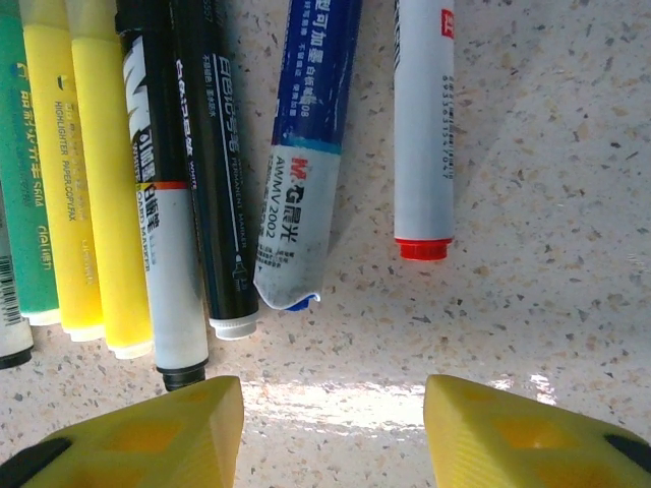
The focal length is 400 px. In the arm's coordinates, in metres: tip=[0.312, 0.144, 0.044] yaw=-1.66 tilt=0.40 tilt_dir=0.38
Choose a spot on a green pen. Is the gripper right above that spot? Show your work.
Green pen: pixel (23, 193)
Where the gripper would land: (352, 346)
Error right in the picture ≈ -0.105 m
Error up in the picture ≈ 0.049 m
Picture right, in the arm's axes = (cos(yaw), sin(yaw)) = (cos(-1.66), sin(-1.66)) = (-0.089, -0.996)
Picture up, in the arm's axes = (-sin(yaw), cos(yaw)) = (0.996, -0.089)
Move = error right * picture right + error up * picture up = -0.105 * (-0.089, -0.996) + 0.049 * (0.996, -0.089) = (0.058, 0.100) m
New position = tip + move = (0.312, 0.144) + (0.058, 0.100) = (0.370, 0.244) m
Length of the move = sqrt(0.058^2 + 0.100^2) = 0.116 m
Lined up (within 0.02 m)? 0.116 >= 0.02, so no
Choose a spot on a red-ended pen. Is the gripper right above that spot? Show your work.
Red-ended pen: pixel (423, 20)
Where the gripper would land: (352, 346)
Error right in the picture ≈ 0.020 m
Error up in the picture ≈ 0.088 m
Picture right, in the arm's axes = (cos(yaw), sin(yaw)) = (cos(-1.66), sin(-1.66)) = (-0.089, -0.996)
Picture up, in the arm's axes = (-sin(yaw), cos(yaw)) = (0.996, -0.089)
Move = error right * picture right + error up * picture up = 0.020 * (-0.089, -0.996) + 0.088 * (0.996, -0.089) = (0.086, -0.028) m
New position = tip + move = (0.312, 0.144) + (0.086, -0.028) = (0.398, 0.116) m
Length of the move = sqrt(0.086^2 + (-0.028)^2) = 0.090 m
Lined up (within 0.02 m)? 0.090 >= 0.02, so no
